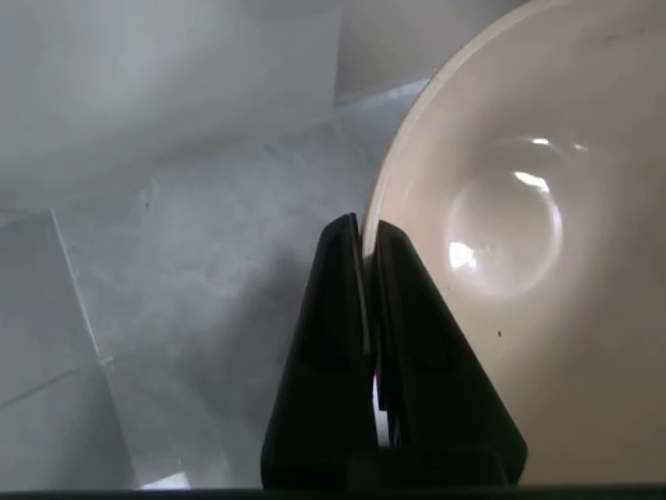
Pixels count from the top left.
1. Tell me the distance from the camera to the surface at column 620, row 438. Report lengths in m. Leave out the unit.
0.150
2. Estimate, in the real 3D scene, the distance from the surface at column 620, row 438 to the surface at column 533, row 328. Report lengths in m. Leave out the unit.
0.046
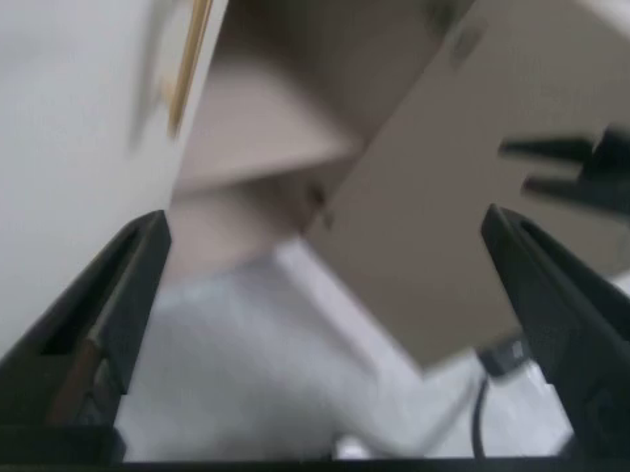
3. Tell me the distance from the camera to the surface at column 332, row 341. Report lengths in m. Leave out the unit.
1.000
4. Estimate, in the real 3D scene, the distance from the surface at column 439, row 178 to the surface at column 311, row 201. Report lengths in m. Leave out the unit.
0.335
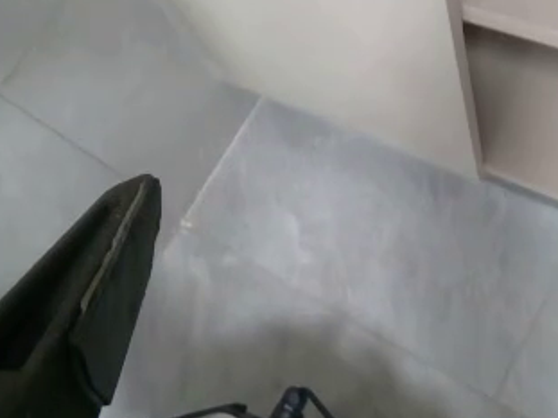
5. Tell me the distance from the camera to the surface at column 456, row 411. Report lengths in m. Leave out the unit.
0.734
6. Estimate, in the real 3D scene, the distance from the surface at column 340, row 241 to the surface at column 433, row 345. Report lengths in m. Leave out the unit.
0.196
